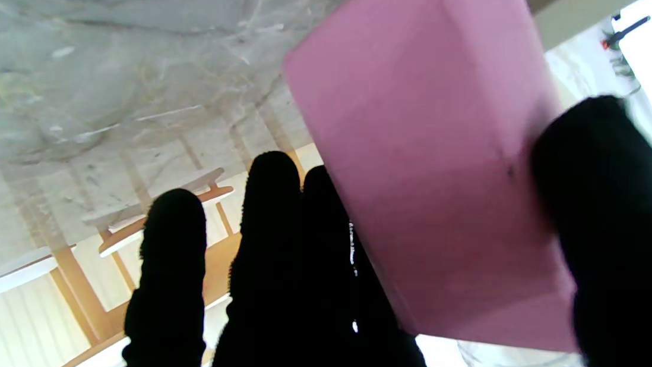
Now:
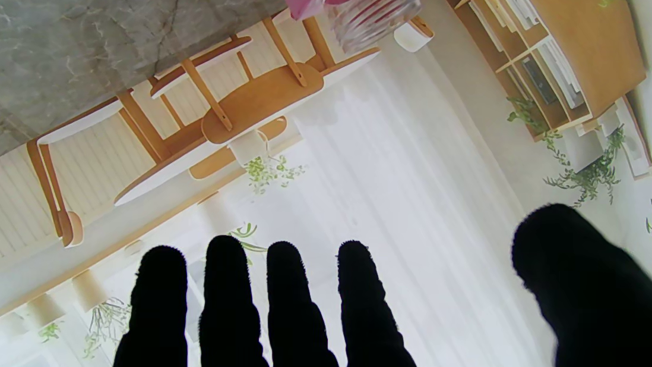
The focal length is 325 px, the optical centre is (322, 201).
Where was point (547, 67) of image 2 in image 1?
hidden
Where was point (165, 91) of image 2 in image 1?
[119, 248]
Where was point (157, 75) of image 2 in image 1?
[112, 228]
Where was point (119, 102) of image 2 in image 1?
[53, 259]
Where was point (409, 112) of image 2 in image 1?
hidden
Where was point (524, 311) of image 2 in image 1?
out of view
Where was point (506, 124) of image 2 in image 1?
hidden
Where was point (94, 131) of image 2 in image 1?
[7, 299]
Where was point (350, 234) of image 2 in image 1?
out of view
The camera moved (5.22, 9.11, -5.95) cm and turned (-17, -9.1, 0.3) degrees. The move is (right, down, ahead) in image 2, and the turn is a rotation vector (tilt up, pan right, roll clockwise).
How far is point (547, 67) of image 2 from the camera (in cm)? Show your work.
Same point in image 1: hidden, so can't triangulate
Estimated depth ~ 47.1 cm
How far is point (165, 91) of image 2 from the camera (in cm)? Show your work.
Same point in image 1: (119, 248)
Lens distortion: small
With the camera's turn undone = (119, 248) rotated by (17, 9.1, -0.3) degrees = (185, 152)
Shift in y = 152 - 91 = 61 px
Pixels from centre = 152 - 201 = -49 px
Depth = (focal length * move down - pixels from centre * move ahead) / shift = (325 * 9.11 - (-49) * (-5.95)) / 61 = (2960.75 - 291.55) / 61 = 2669.2 / 61 = 43.8 cm
